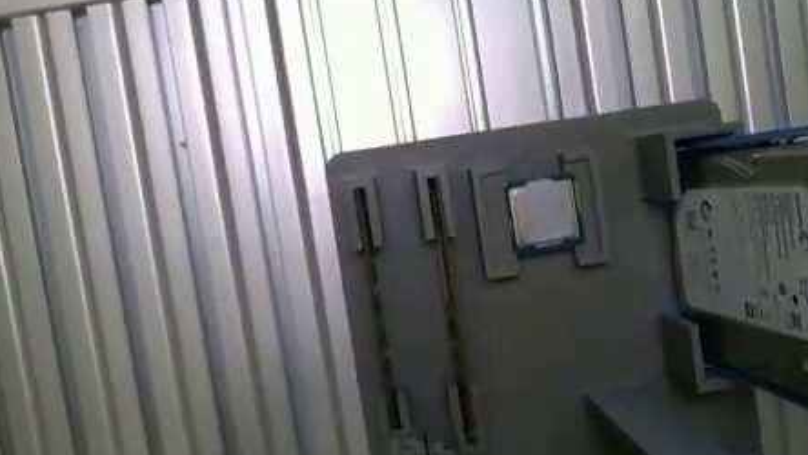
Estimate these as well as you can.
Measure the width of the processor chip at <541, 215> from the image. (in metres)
0.033 m.
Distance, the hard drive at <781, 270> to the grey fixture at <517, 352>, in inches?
5.3 in.
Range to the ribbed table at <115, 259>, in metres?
0.378 m.
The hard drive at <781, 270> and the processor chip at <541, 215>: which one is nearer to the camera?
The hard drive.
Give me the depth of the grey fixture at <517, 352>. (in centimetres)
37.3 cm.
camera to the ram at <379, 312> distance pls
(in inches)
14.6 in.
